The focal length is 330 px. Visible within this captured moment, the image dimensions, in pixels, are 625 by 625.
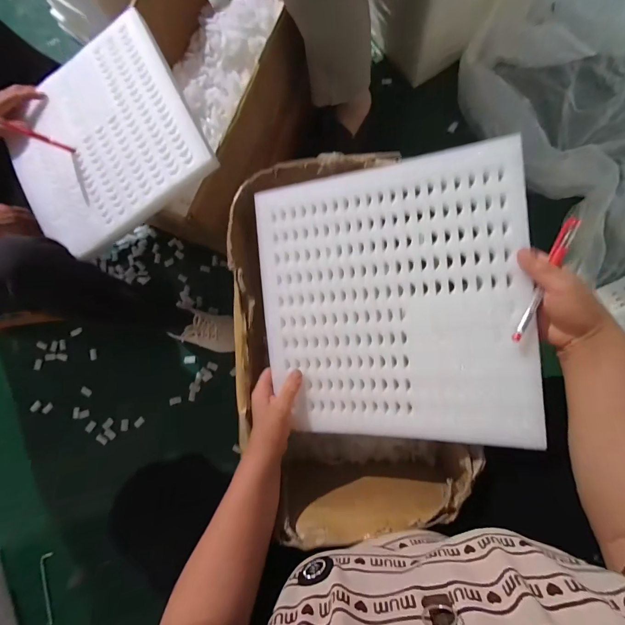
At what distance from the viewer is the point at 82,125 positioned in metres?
0.592

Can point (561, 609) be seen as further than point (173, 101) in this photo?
No

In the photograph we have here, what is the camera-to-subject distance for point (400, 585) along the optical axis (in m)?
0.258

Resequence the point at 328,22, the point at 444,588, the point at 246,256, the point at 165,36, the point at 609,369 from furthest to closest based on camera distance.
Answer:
the point at 165,36
the point at 328,22
the point at 246,256
the point at 609,369
the point at 444,588

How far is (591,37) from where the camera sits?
0.777m

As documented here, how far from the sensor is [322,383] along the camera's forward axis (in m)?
0.458

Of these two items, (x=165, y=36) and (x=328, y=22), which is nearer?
(x=328, y=22)

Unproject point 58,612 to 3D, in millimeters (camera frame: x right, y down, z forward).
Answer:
(-605, 716, 784)

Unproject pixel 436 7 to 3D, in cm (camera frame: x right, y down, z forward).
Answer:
(27.0, -66.5, 71.6)

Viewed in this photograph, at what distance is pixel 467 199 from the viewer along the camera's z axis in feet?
1.258

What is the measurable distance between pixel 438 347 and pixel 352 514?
9.91 inches

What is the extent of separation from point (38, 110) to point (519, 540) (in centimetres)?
95.1

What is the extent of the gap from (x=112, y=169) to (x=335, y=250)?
433 millimetres

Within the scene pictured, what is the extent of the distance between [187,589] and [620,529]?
44.2cm

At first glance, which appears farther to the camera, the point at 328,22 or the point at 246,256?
the point at 328,22

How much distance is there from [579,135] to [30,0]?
1.727 meters

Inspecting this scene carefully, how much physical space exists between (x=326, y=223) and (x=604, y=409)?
36.9cm

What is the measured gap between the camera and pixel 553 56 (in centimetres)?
80.2

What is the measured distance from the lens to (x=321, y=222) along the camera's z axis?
17.50 inches

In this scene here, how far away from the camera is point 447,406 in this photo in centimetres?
40.0

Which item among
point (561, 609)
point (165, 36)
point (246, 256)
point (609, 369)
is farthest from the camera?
point (165, 36)

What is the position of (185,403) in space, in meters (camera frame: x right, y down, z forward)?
(-0.329, 0.236, 0.854)

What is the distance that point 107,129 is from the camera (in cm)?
57.8
